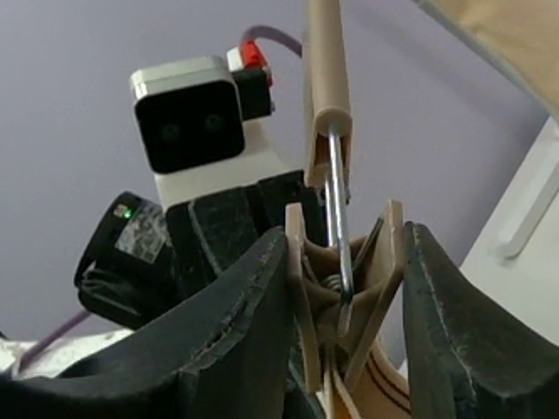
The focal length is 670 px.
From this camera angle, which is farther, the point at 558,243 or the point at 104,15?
the point at 104,15

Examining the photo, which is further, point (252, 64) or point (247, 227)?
point (252, 64)

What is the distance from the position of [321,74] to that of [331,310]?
64 millimetres

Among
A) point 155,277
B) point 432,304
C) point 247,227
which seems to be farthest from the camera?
point 155,277

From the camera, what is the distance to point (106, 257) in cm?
34.2

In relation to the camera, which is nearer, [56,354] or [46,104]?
[56,354]

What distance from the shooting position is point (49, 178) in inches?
31.07

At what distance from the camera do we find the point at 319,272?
0.148 metres

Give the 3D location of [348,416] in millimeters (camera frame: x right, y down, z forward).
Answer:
(15, 44, 145)

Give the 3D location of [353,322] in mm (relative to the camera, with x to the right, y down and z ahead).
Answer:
(16, 24, 142)

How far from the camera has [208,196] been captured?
268mm

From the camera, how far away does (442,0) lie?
36.7 cm

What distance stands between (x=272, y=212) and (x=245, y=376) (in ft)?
0.585

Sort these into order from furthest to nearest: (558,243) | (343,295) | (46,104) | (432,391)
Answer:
(46,104) > (558,243) > (343,295) > (432,391)

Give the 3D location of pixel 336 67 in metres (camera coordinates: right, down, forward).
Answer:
(0.015, -0.037, 0.173)

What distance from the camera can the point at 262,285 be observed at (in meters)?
0.110

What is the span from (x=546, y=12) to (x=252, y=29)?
482 mm

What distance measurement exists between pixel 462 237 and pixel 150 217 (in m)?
0.606

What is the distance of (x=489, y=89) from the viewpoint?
0.862 m

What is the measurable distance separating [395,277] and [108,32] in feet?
2.359

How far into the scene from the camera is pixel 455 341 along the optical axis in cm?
8.3

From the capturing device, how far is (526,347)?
0.078m

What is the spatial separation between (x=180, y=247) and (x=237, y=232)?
1.08 inches
